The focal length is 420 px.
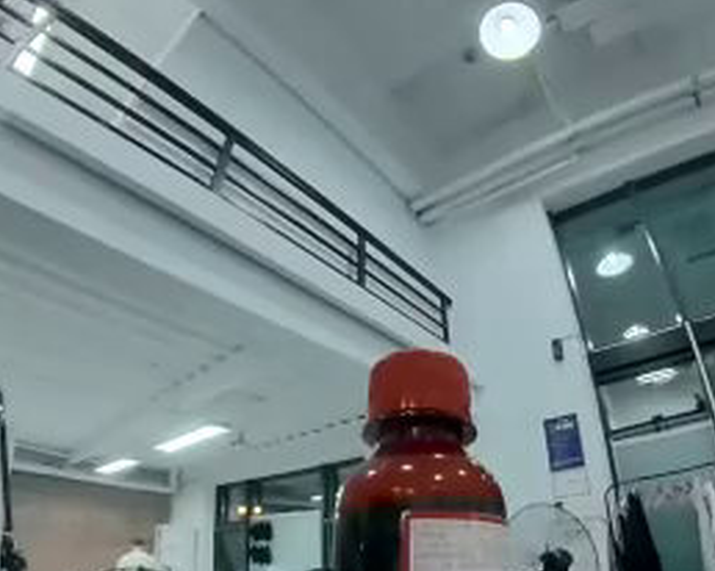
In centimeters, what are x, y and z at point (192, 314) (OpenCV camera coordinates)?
(-86.8, 13.4, 218.1)

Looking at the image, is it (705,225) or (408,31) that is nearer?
(705,225)

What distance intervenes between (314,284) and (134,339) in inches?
59.14

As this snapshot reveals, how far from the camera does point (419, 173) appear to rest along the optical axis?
17.121 feet

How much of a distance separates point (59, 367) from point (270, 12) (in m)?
3.657

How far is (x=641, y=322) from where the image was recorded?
3.450 meters

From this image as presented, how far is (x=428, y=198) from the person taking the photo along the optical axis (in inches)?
194.55

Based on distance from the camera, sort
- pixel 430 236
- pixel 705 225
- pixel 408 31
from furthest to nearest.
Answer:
pixel 430 236, pixel 408 31, pixel 705 225

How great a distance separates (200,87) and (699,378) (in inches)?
184.42

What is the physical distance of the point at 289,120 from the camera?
3830 millimetres

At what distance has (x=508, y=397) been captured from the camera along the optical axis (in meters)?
3.649

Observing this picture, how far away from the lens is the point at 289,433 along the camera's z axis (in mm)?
5050

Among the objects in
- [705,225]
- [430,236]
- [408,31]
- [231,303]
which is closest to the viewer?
[231,303]

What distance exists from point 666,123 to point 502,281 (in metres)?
2.542

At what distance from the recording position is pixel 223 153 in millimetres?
2789

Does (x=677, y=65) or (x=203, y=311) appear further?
(x=677, y=65)

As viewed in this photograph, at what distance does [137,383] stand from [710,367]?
514.6 cm

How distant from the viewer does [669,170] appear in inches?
153.97

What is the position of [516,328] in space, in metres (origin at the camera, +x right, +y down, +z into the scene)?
(1.579, 0.398, 3.954)

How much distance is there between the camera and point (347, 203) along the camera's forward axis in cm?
399.3

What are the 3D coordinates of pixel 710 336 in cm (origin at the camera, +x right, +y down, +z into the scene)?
(307.8, 32.4, 289.6)

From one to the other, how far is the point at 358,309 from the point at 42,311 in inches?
84.91
